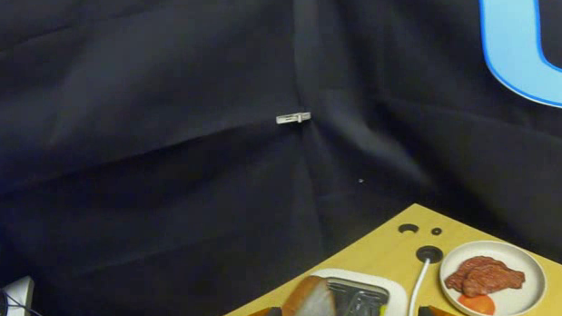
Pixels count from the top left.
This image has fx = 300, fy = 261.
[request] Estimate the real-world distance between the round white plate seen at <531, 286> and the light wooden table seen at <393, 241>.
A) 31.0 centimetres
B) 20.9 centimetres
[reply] A
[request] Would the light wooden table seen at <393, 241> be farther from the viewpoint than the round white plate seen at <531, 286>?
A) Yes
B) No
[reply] A
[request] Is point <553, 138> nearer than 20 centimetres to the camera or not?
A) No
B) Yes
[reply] A
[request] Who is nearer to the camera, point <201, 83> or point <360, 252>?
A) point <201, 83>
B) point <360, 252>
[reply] B
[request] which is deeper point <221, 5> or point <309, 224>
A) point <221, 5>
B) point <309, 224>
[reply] B
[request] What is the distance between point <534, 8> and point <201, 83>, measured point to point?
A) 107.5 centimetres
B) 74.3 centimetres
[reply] B
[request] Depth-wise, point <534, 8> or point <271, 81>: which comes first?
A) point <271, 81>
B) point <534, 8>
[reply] B
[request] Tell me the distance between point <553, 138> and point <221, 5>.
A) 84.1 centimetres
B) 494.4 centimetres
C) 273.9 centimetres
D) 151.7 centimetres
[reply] A
